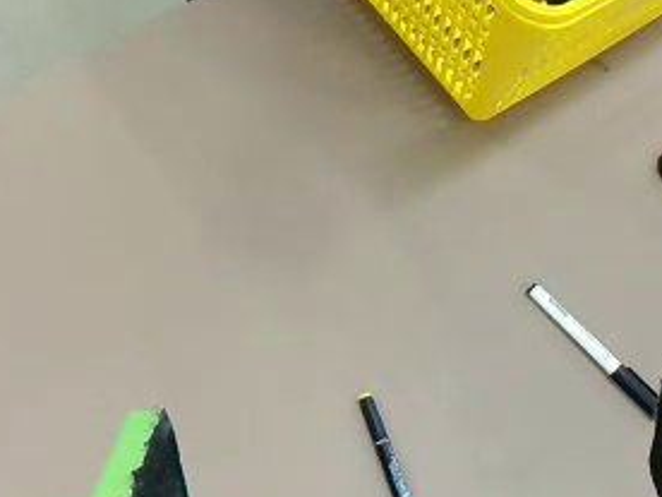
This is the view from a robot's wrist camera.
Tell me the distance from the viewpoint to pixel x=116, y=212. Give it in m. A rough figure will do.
0.62 metres

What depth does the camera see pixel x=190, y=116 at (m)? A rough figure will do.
0.66 metres

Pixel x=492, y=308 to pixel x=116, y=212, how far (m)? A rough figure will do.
0.28 metres

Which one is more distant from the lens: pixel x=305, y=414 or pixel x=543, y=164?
Pixel x=543, y=164

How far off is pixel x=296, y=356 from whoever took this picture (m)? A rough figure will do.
0.60 metres

